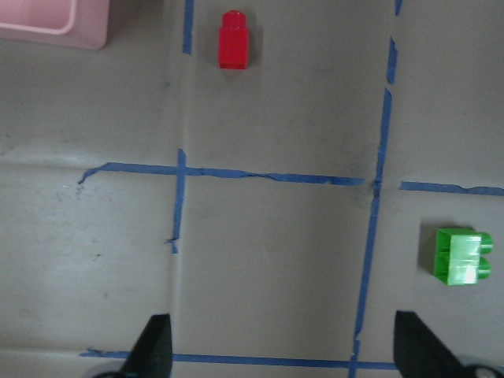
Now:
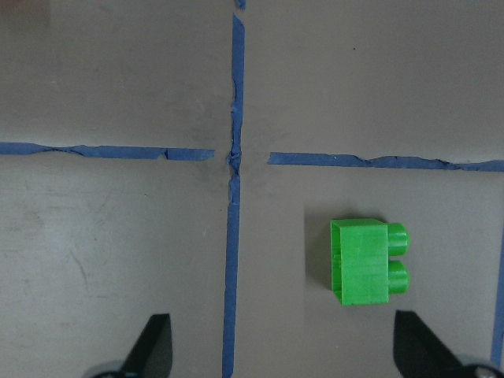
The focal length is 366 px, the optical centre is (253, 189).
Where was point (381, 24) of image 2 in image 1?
[484, 97]
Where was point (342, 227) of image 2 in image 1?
[453, 235]
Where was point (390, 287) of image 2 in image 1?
[479, 274]
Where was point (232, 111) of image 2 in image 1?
[379, 153]
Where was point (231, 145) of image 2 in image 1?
[376, 176]
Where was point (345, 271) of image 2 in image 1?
[453, 263]
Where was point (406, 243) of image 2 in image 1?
[491, 246]
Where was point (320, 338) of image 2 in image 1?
[423, 306]
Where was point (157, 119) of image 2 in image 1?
[327, 157]
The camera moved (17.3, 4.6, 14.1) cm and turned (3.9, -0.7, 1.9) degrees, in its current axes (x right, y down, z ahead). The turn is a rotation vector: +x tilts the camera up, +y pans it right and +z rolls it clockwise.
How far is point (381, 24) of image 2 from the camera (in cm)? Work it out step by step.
Same point in image 1: (484, 97)
Lens distortion: small
Corrected for the turn = (484, 97) rotated by (-3.9, 0.7, -1.9) degrees = (484, 115)
Shift in x = 484 − 381 = 103 px
Pixels from centre = 484 − 253 = 231 px
Depth = (focal length × move right − pixels from centre × move ahead) ÷ shift = (366 × 17.3 − 231 × 14.1) ÷ 103 = (6331.8 − 3257.1) ÷ 103 = 3074.7 ÷ 103 = 29.9 cm
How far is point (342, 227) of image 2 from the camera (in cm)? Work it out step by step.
Same point in image 1: (453, 235)
Lens distortion: small
Corrected for the turn = (453, 235) rotated by (-3.9, 0.7, -1.9) degrees = (463, 254)
Shift in x = 463 − 342 = 121 px
Pixels from centre = 463 − 253 = 210 px
Depth = (focal length × move right − pixels from centre × move ahead) ÷ shift = (366 × 17.3 − 210 × 14.1) ÷ 121 = (6331.8 − 2961) ÷ 121 = 3370.8 ÷ 121 = 27.9 cm
